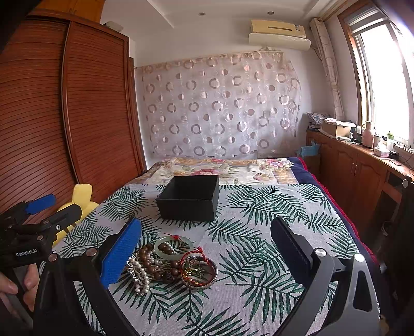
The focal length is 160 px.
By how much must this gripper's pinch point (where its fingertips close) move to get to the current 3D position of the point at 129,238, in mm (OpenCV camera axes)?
(-50, 4, -42)

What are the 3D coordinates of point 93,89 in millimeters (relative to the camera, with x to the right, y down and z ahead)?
(-797, -600, 795)

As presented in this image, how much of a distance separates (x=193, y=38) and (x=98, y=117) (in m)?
1.83

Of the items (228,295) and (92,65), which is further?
(92,65)

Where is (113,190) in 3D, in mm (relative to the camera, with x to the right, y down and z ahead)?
(-726, 122, 1086)

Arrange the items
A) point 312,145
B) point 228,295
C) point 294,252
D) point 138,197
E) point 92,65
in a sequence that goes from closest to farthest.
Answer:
point 294,252 → point 228,295 → point 138,197 → point 92,65 → point 312,145

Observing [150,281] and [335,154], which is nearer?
[150,281]

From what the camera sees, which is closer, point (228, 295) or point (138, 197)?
point (228, 295)

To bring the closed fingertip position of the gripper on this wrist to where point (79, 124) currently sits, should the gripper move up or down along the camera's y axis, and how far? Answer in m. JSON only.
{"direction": "up", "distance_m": 0.350}

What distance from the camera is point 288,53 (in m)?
1.51

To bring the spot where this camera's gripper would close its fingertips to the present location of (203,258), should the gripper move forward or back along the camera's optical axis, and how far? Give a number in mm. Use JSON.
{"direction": "forward", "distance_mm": 100}

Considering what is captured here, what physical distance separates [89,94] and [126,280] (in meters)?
1.14

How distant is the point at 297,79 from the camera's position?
5.365ft

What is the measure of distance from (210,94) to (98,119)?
1.50 meters

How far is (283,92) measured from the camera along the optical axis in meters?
1.75

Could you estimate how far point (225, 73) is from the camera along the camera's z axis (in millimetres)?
1802

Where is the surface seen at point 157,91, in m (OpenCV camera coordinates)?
(-0.705, -1.196, 2.021)

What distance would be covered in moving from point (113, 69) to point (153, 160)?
5.350 feet

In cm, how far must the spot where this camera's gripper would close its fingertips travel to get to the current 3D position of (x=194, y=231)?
20.2

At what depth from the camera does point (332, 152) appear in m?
1.28

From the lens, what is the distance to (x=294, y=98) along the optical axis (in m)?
1.75

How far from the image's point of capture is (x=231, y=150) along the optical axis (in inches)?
86.70

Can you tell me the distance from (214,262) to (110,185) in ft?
3.66

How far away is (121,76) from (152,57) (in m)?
1.19

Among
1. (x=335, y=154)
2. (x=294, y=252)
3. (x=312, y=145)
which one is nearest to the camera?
(x=294, y=252)

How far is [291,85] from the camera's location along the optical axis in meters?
1.69

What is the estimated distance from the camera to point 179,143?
228.2cm
